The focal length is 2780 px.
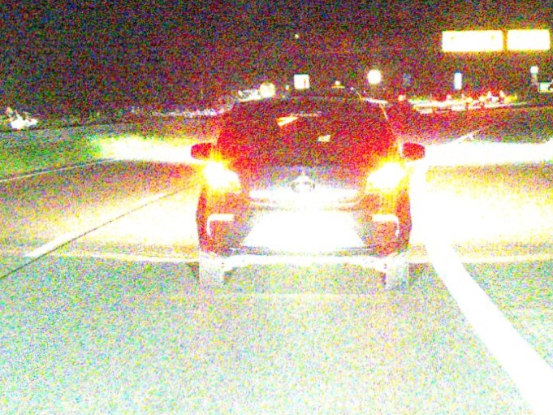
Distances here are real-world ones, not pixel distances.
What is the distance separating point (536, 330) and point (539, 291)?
394cm

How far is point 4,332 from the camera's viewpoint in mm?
17892

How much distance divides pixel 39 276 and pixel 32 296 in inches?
93.4

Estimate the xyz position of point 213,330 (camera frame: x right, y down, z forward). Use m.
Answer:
(-0.40, 0.80, 18.14)

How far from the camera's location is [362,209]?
19762mm

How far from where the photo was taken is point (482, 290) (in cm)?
2212

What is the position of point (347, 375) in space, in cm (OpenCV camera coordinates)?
(39, 93, 1544)

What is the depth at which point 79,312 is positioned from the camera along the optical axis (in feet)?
64.5

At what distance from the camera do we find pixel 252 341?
17.5 meters

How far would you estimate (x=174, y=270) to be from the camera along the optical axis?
2469 centimetres

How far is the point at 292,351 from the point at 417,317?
2.70 meters

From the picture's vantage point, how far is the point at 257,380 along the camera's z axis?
49.4 feet

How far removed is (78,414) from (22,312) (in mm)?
6197

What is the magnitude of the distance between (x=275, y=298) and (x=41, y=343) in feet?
13.9

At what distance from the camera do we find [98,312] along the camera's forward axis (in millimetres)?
19705

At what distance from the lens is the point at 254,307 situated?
791 inches

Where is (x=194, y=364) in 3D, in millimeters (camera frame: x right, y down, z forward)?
(-469, 892, 15984)
